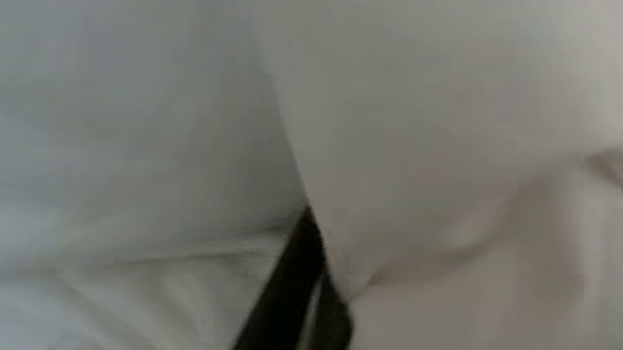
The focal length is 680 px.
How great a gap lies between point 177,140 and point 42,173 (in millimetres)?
28

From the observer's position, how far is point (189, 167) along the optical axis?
158 mm

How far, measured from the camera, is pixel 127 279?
0.146m

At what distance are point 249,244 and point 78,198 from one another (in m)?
0.035

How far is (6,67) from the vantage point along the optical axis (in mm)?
154

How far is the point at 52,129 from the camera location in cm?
15.3

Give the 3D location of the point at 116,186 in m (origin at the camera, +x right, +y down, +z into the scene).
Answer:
(-0.039, 0.003, 0.152)

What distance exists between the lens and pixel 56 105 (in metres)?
0.155

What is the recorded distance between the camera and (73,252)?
0.473ft

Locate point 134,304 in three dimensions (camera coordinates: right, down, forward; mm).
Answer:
(-35, 26, 143)

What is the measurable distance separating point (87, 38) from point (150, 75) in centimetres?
1.4

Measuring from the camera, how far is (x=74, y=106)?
0.512 feet

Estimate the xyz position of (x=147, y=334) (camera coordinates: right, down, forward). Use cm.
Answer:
(-3.2, 3.2, 14.1)

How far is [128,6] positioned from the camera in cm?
17.0

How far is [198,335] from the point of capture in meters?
0.142
